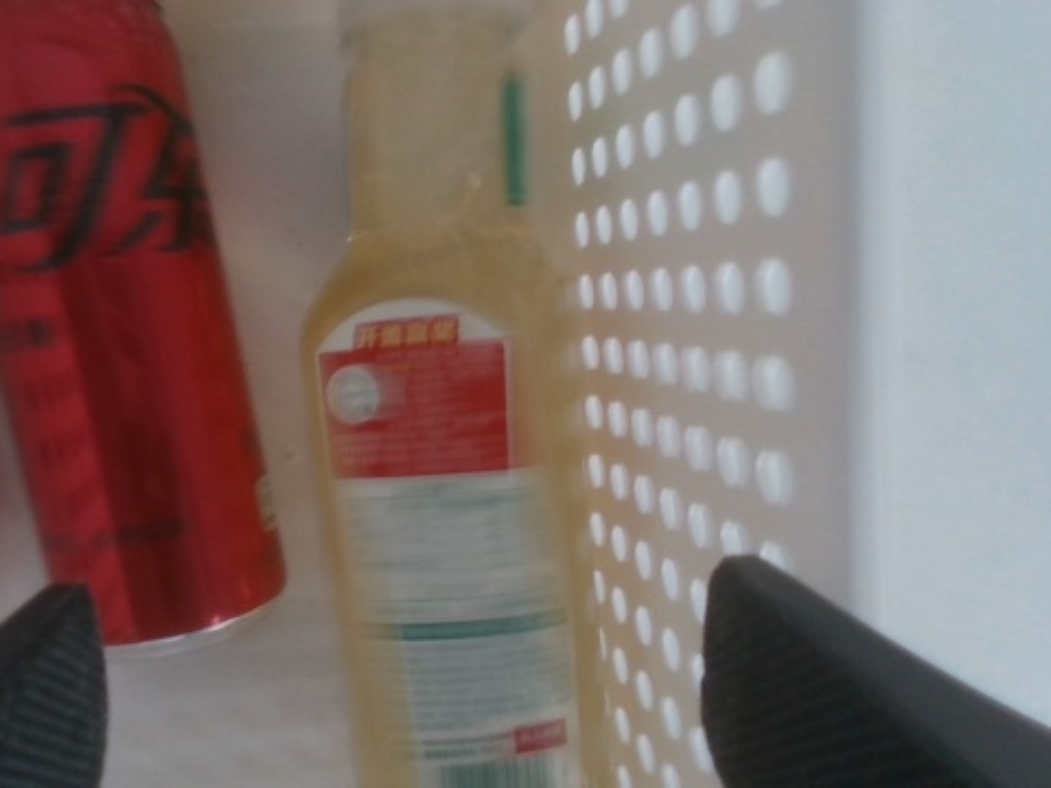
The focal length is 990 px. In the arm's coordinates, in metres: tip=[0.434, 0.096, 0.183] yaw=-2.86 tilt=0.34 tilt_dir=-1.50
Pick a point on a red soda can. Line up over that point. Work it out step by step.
Red soda can: at (95, 329)
Going straight down, the gripper lands at: (372, 530)
Error right in the picture ~ -0.058 m
Error up in the picture ~ 0.045 m
Picture right, in the arm's axes = (cos(yaw), sin(yaw)) = (cos(-2.86), sin(-2.86)) = (-0.961, -0.278)
Picture up, in the arm's axes = (-sin(yaw), cos(yaw)) = (0.278, -0.961)
Move = error right * picture right + error up * picture up = -0.058 * (-0.961, -0.278) + 0.045 * (0.278, -0.961) = (0.068, -0.027) m
New position = tip + move = (0.434, 0.096) + (0.068, -0.027) = (0.502, 0.069) m
Length of the move = sqrt(0.068**2 + (-0.027)**2) = 0.073 m
Lined up to begin with (within 0.02 m)? 0.073 >= 0.02, so no
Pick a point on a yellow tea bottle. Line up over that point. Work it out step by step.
Yellow tea bottle: at (443, 438)
Going straight down, the gripper lands at: (372, 530)
Error right in the picture ~ 0.015 m
Error up in the picture ~ 0.020 m
Picture right, in the arm's axes = (cos(yaw), sin(yaw)) = (cos(-2.86), sin(-2.86)) = (-0.961, -0.278)
Picture up, in the arm's axes = (-sin(yaw), cos(yaw)) = (0.278, -0.961)
Move = error right * picture right + error up * picture up = 0.015 * (-0.961, -0.278) + 0.020 * (0.278, -0.961) = (-0.009, -0.023) m
New position = tip + move = (0.434, 0.096) + (-0.009, -0.023) = (0.425, 0.073) m
Length of the move = sqrt((-0.009)**2 + (-0.023)**2) = 0.025 m
Lined up to begin with (within 0.02 m)? 0.025 >= 0.02, so no
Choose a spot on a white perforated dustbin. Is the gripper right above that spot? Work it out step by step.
White perforated dustbin: at (686, 307)
Going straight down, the gripper lands at: (372, 530)
Error right in the picture ~ 0.064 m
Error up in the picture ~ 0.044 m
Picture right, in the arm's axes = (cos(yaw), sin(yaw)) = (cos(-2.86), sin(-2.86)) = (-0.961, -0.278)
Picture up, in the arm's axes = (-sin(yaw), cos(yaw)) = (0.278, -0.961)
Move = error right * picture right + error up * picture up = 0.064 * (-0.961, -0.278) + 0.044 * (0.278, -0.961) = (-0.049, -0.060) m
New position = tip + move = (0.434, 0.096) + (-0.049, -0.060) = (0.385, 0.036) m
Length of the move = sqrt((-0.049)**2 + (-0.060)**2) = 0.077 m
Lined up (within 0.02 m)? 0.077 >= 0.02, so no
